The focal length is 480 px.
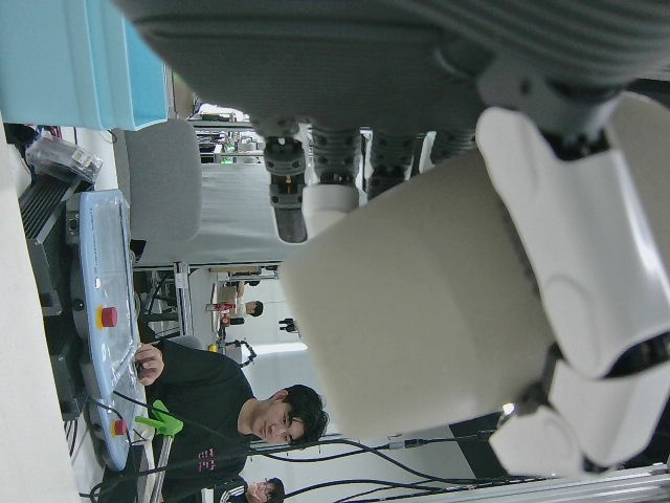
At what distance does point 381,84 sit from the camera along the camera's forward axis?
0.294 feet

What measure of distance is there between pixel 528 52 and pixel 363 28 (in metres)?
0.025

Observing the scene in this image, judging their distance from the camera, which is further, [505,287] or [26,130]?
[26,130]

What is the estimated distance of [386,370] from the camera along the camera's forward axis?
0.367 ft

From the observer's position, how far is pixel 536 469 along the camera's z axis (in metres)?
0.108

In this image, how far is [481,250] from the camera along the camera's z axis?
105mm

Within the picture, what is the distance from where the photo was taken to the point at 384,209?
0.114 meters

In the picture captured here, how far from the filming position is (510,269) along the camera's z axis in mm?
104

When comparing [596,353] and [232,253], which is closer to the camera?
[596,353]

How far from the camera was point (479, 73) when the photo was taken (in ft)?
0.267

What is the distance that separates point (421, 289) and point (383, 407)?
30 millimetres

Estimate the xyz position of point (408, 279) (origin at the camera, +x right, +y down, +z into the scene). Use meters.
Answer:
(0.016, 0.007, 0.108)

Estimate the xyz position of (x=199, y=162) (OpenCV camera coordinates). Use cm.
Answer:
(-49.6, -31.2, 174.8)

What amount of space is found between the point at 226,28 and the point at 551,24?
4.7 centimetres

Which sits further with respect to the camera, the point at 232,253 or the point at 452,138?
the point at 232,253

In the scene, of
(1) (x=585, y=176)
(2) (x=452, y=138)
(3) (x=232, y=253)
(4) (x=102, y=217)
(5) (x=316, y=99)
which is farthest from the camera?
(3) (x=232, y=253)

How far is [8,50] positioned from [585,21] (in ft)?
1.768

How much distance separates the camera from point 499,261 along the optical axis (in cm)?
10.4

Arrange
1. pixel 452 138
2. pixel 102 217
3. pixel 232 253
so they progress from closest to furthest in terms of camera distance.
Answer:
1. pixel 452 138
2. pixel 102 217
3. pixel 232 253

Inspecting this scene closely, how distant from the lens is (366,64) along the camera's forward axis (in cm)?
8.4

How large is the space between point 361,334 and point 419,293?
0.055ft

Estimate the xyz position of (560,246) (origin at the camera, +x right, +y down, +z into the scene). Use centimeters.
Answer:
(3.6, 0.0, 7.9)
